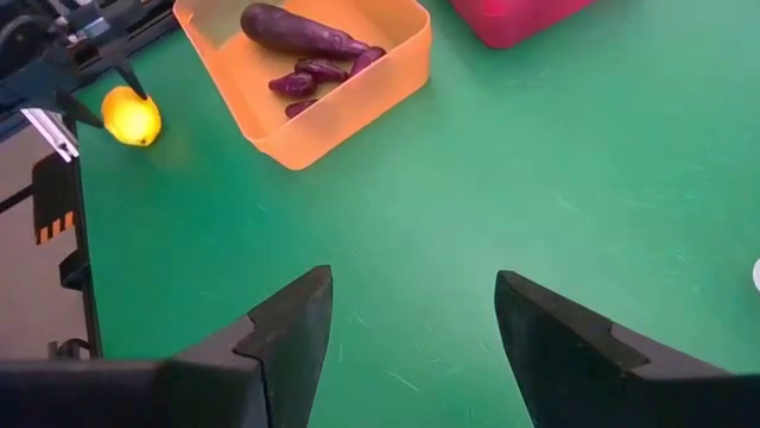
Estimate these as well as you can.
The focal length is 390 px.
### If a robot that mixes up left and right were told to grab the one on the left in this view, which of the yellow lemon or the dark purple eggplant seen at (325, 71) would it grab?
The dark purple eggplant

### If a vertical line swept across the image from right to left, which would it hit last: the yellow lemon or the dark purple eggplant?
The yellow lemon

